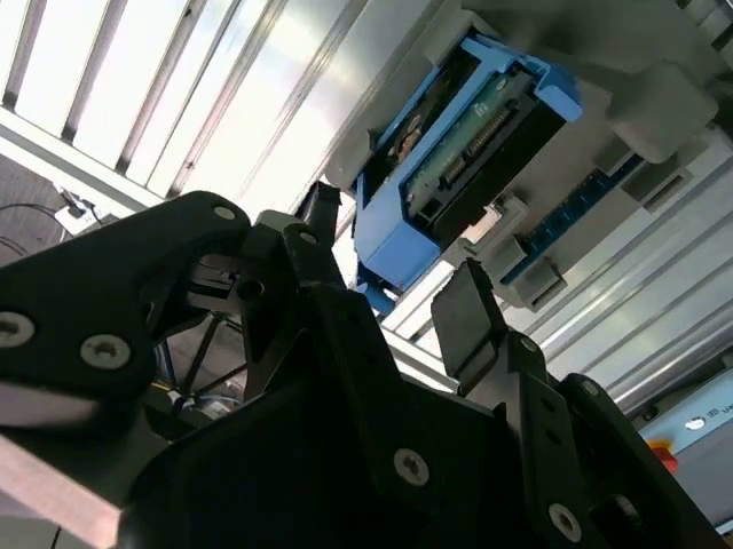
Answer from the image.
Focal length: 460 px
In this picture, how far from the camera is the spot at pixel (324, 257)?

It's 109 millimetres away.

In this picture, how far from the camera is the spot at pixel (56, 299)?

It's 65 millimetres away.

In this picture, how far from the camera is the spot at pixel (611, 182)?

It's 305 millimetres away.

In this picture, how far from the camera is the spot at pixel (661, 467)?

It's 98 millimetres away.

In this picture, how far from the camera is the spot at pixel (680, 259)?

It's 374 millimetres away.

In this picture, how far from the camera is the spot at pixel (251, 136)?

It's 322 millimetres away.

